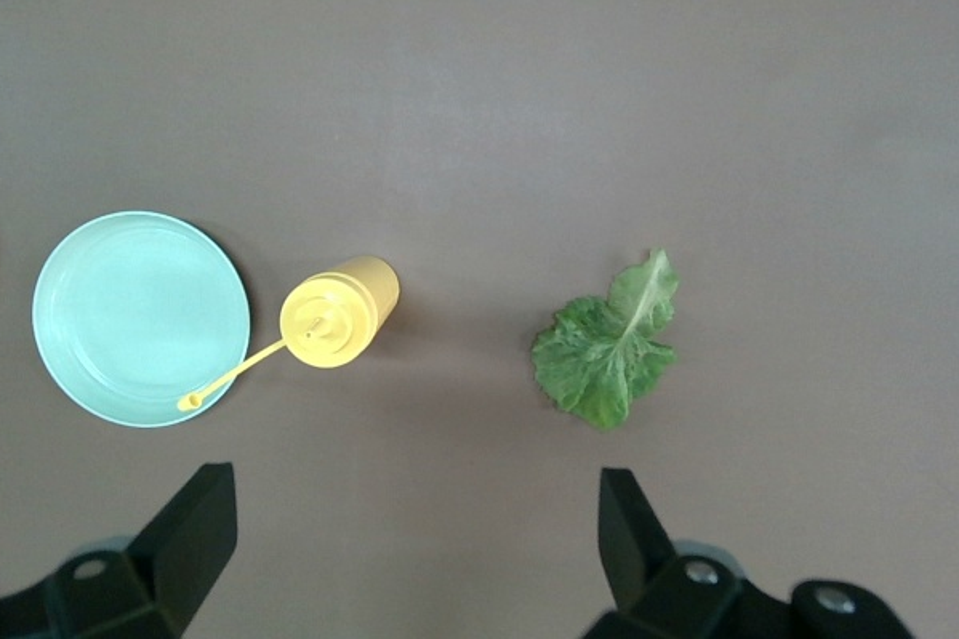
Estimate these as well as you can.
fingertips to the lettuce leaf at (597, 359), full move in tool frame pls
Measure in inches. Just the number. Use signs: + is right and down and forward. [+5.3, +3.1, +15.5]
